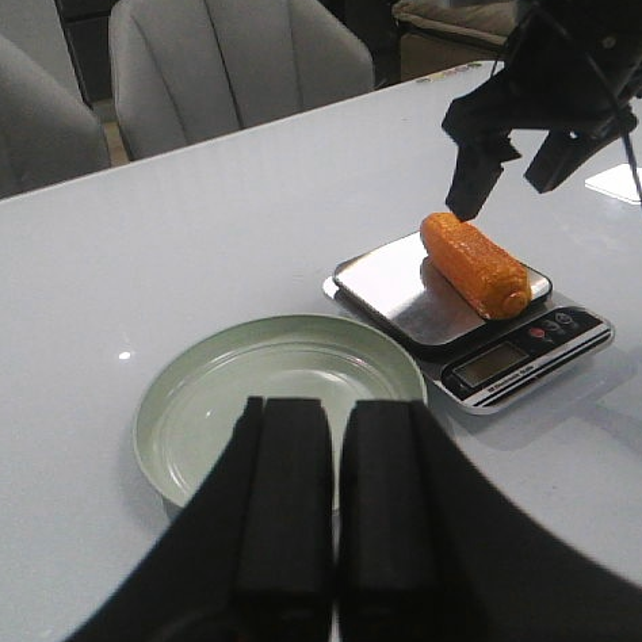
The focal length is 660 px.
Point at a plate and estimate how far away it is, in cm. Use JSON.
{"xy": [337, 360], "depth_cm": 51.0}
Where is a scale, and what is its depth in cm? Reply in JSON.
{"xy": [485, 362], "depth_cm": 47.5}
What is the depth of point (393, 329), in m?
0.50
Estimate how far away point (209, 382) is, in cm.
49.7
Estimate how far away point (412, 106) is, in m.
0.99
